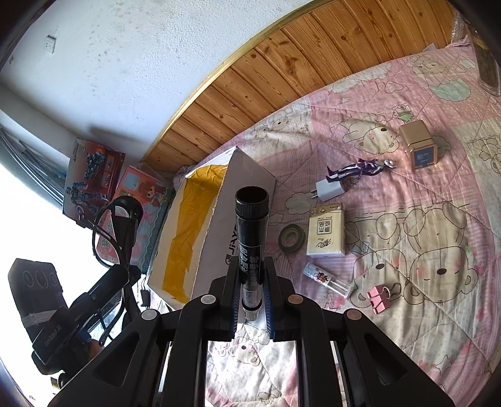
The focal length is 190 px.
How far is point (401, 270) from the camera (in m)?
0.171
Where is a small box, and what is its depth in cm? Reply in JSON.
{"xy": [326, 231], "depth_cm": 25.1}
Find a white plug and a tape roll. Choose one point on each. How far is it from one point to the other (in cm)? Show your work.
White plug: at (326, 191), depth ≈ 28.7 cm
Tape roll: at (293, 236), depth ≈ 31.6 cm
Difference in the image plane ≈ 8.8 cm
Depth difference = 31.6 - 28.7 = 2.9 cm
Total distance = √(difference in the image plane² + depth difference²) = √(8.8² + 2.9²) = 9.3 cm
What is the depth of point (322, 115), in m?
0.388
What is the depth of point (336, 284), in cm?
22.6
